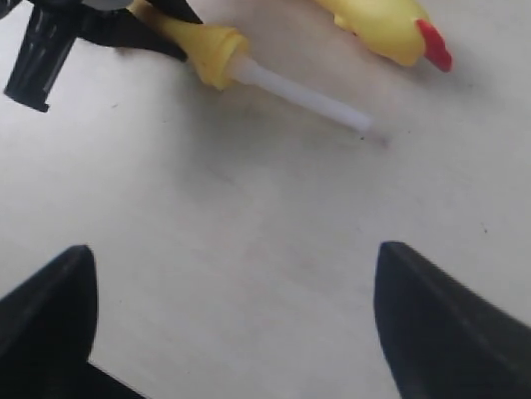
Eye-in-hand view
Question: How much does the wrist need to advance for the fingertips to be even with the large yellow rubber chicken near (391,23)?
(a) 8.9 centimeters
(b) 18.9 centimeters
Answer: b

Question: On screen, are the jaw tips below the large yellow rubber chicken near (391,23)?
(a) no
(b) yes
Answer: b

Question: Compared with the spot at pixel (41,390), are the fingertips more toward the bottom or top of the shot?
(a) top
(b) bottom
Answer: a

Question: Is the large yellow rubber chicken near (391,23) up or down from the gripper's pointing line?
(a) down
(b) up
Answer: b

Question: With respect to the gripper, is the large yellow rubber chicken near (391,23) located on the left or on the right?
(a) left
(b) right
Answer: b

